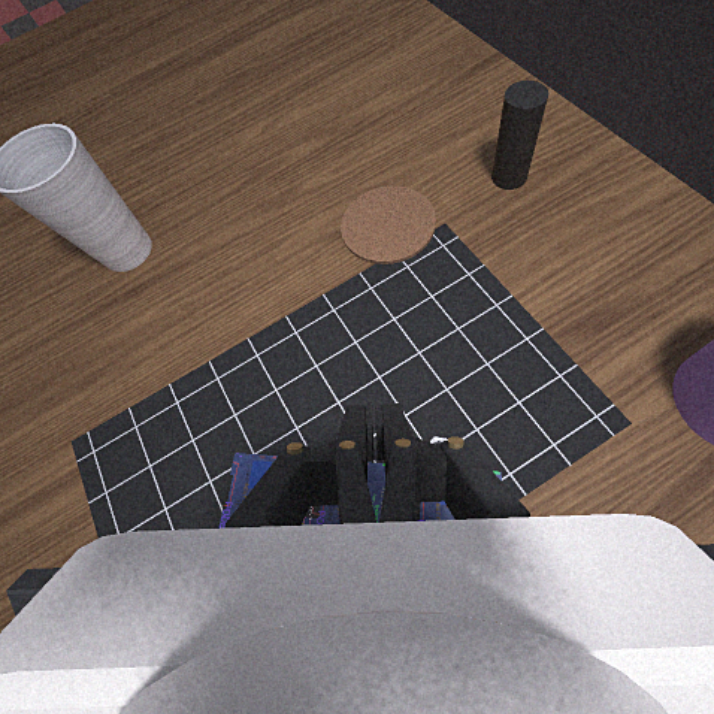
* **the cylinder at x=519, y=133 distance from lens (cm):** 34.5
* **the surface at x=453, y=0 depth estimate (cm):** 180.5
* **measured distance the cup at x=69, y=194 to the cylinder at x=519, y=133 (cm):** 36.2
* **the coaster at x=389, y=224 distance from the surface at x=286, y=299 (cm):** 11.9
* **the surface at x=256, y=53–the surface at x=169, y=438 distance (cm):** 49.8
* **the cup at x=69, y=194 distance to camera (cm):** 34.4
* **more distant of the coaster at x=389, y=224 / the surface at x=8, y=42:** surface at x=8, y=42
